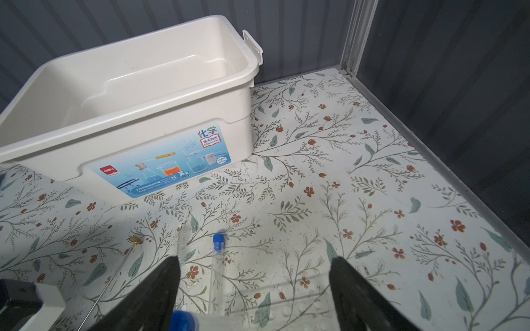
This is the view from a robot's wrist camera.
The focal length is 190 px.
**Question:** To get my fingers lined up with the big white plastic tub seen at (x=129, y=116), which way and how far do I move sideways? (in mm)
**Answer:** Left: 134 mm.

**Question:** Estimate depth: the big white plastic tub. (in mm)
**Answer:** 202 mm.

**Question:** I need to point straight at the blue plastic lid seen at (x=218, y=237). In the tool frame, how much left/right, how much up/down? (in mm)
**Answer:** Left: 52 mm / down: 129 mm.

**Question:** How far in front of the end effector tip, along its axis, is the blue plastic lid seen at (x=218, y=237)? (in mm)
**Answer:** 136 mm.

